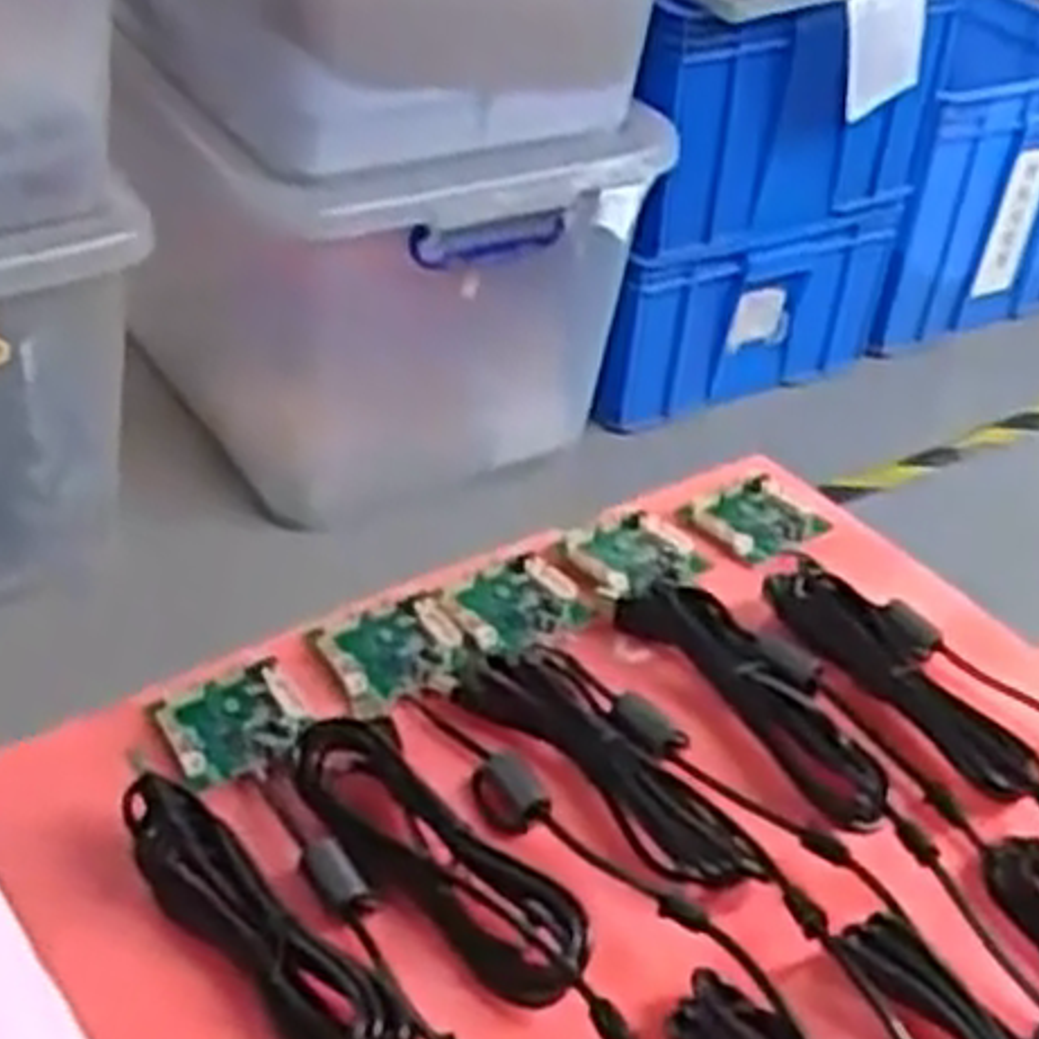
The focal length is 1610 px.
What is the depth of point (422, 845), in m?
0.592
